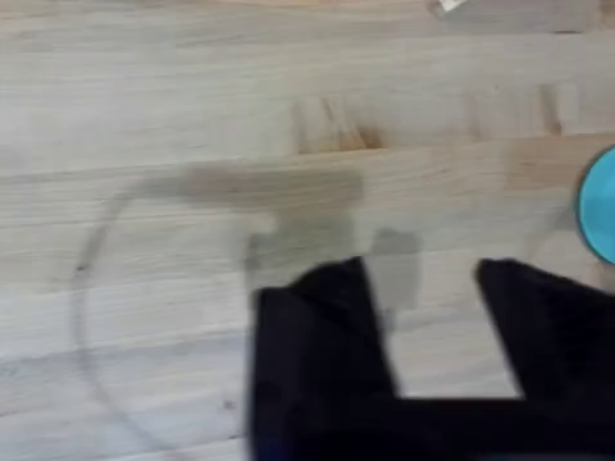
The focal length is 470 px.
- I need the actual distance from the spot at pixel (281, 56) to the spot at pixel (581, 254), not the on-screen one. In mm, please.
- Approximately 318 millimetres.
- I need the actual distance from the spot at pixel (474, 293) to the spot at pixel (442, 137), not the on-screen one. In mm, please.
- Approximately 140 millimetres.
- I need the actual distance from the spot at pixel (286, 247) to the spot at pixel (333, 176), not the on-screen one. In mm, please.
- Approximately 72 millimetres.
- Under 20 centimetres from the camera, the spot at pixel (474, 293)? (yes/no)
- No.
